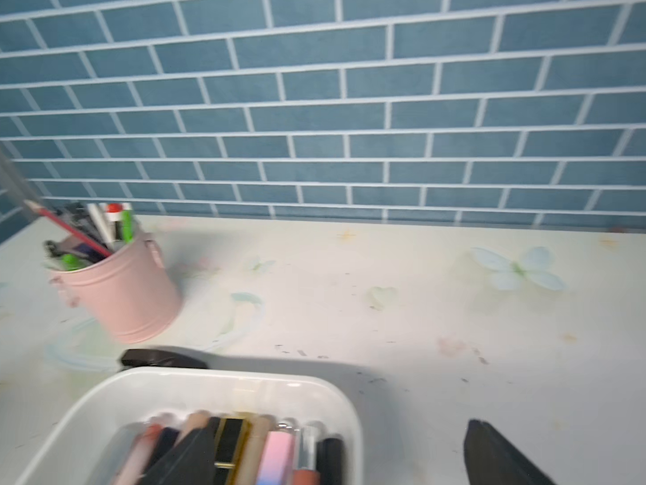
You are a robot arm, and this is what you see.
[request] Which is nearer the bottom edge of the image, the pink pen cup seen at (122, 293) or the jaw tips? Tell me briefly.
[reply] The jaw tips are nearer the bottom of the image than the pink pen cup seen at (122, 293).
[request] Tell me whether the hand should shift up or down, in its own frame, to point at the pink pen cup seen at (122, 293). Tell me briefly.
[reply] Move the gripper down.
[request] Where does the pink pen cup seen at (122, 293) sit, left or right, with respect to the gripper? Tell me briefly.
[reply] Left, no doubt.
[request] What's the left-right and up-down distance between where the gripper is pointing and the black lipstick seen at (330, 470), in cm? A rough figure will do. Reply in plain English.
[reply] 0 cm to the left and 16 cm down to line up with the black lipstick seen at (330, 470).
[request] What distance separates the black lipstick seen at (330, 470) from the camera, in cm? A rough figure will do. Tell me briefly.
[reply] Around 24 cm.
